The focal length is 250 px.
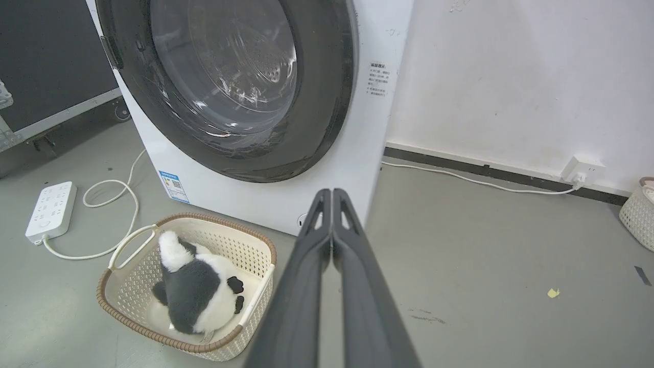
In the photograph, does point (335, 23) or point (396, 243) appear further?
point (396, 243)

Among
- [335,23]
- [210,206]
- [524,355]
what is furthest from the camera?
[210,206]

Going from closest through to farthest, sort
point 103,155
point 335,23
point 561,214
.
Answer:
point 335,23 → point 561,214 → point 103,155

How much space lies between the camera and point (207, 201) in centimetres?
71.2

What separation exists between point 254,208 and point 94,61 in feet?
3.288

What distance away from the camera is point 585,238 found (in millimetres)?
747

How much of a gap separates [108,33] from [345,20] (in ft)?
1.441

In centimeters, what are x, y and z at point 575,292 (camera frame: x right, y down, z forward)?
(64.3, 28.5, 61.5)

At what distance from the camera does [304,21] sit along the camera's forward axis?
0.334 m

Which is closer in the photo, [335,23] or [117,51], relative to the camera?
[335,23]

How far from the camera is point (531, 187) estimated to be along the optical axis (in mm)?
922

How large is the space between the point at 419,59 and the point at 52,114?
133.4 centimetres

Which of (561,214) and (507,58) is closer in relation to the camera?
(507,58)

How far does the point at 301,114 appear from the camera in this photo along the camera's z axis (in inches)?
16.16

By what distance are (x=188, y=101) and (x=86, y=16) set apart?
879mm

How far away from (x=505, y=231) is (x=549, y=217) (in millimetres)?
199

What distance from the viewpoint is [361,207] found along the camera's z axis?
0.537 meters

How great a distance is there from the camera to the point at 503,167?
3.019 feet

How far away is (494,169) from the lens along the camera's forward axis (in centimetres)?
93.8

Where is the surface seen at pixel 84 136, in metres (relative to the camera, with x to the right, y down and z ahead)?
(-1.102, -0.206, 1.105)

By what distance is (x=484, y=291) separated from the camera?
0.618 m

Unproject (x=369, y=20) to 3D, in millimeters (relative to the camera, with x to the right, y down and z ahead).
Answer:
(57, -214, 330)

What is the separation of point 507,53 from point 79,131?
1.749 metres
